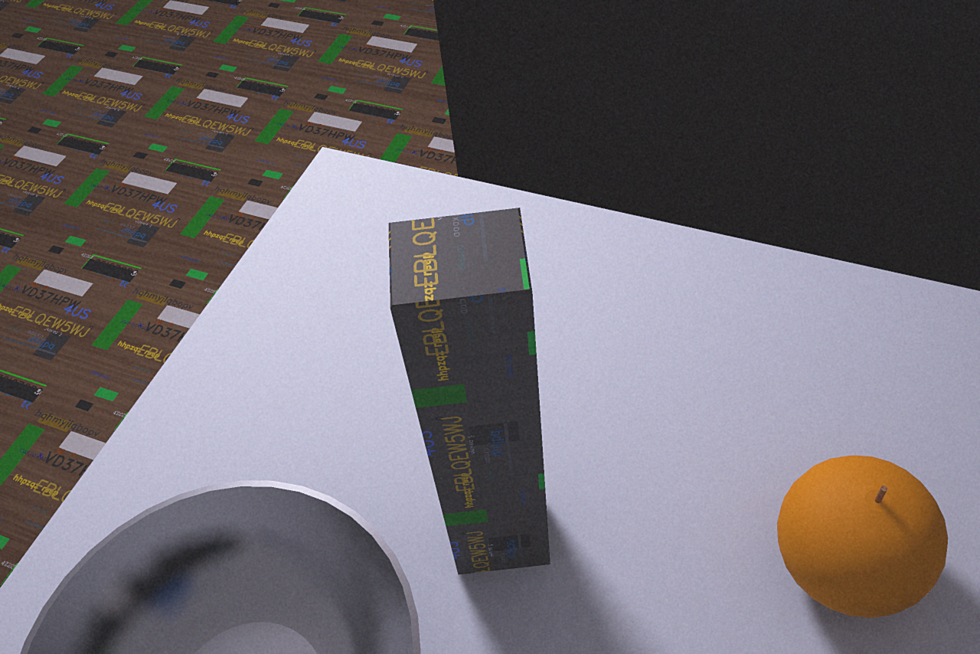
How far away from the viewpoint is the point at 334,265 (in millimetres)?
570

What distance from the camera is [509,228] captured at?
301 mm

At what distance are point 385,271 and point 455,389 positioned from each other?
25.4 centimetres

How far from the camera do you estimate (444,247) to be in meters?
0.298

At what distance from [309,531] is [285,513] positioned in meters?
0.014

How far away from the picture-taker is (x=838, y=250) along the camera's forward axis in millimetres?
813

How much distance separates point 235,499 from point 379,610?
0.273 ft

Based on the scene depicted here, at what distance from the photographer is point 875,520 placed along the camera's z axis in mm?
375

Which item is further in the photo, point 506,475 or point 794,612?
point 794,612

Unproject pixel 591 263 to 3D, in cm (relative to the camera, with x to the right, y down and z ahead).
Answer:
(6.0, -3.8, 55.5)

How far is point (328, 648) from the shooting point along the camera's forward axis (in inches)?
16.49

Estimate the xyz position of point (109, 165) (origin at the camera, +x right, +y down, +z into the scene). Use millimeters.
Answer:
(-701, -297, 1725)

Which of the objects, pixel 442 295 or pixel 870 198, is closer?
pixel 442 295

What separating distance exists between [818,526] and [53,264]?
148.9 centimetres

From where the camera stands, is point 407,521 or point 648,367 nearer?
point 407,521

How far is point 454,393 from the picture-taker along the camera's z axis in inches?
12.71

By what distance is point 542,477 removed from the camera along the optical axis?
1.227ft
